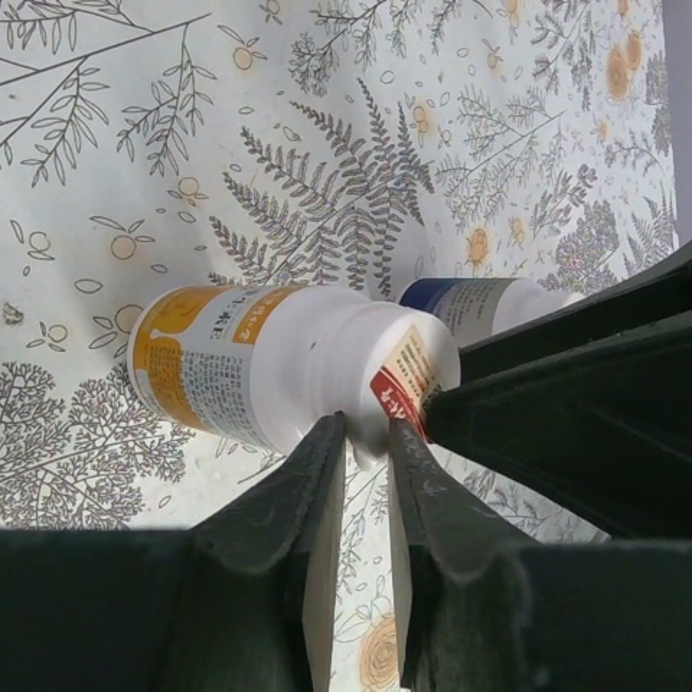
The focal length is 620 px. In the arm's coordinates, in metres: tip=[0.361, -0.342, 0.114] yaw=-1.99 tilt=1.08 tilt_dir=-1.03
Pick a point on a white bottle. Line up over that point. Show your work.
White bottle: pixel (253, 359)
Where the gripper would land: (362, 430)
Gap right in the image ≈ -0.012 m
Gap up in the image ≈ 0.017 m
Image right, in the arm's axes = (cos(yaw), sin(yaw)) = (cos(-1.99), sin(-1.99)) = (-0.407, -0.913)
Image up, in the arm's axes = (-sin(yaw), cos(yaw)) = (0.913, -0.407)
Move = gap right * image right + gap up * image up = -0.012 * (-0.407, -0.913) + 0.017 * (0.913, -0.407) = (0.020, 0.004) m
Goal = tip + move = (0.361, -0.342) + (0.020, 0.004) = (0.381, -0.338) m
Distance to move = sqrt(0.020^2 + 0.004^2) = 0.02040 m
Lined up before moving (within 0.02 m)? 0.02040 >= 0.02, so no
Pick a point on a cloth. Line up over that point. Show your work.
Cloth: pixel (39, 159)
Where the gripper would land: (362, 430)
Gap right in the image ≈ -0.037 m
Gap up in the image ≈ 0.075 m
Image right, in the arm's axes = (cos(yaw), sin(yaw)) = (cos(-1.99), sin(-1.99)) = (-0.407, -0.913)
Image up, in the arm's axes = (-sin(yaw), cos(yaw)) = (0.913, -0.407)
Move = gap right * image right + gap up * image up = -0.037 * (-0.407, -0.913) + 0.075 * (0.913, -0.407) = (0.084, 0.003) m
Goal = tip + move = (0.361, -0.342) + (0.084, 0.003) = (0.445, -0.339) m
Distance to move = sqrt(0.084^2 + 0.003^2) = 0.084 m
Lined up before moving (within 0.02 m)? 0.084 >= 0.02, so no
